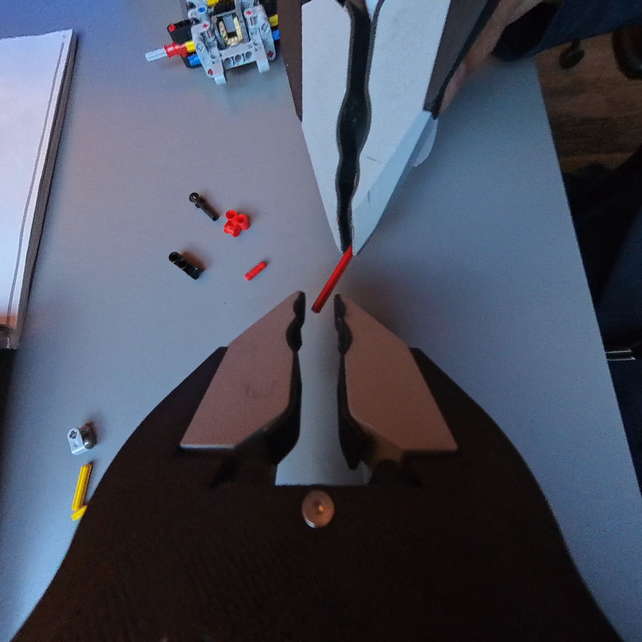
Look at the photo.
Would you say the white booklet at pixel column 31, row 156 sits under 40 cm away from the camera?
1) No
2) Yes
2
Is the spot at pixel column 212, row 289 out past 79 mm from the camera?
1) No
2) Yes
2
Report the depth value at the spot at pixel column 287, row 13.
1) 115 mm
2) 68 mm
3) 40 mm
1
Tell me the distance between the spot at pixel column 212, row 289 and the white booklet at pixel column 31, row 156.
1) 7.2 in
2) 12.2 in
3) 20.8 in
1
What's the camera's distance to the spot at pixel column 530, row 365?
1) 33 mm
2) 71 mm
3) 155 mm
3
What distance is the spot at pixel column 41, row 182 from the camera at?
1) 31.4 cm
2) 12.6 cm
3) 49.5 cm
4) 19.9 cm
4
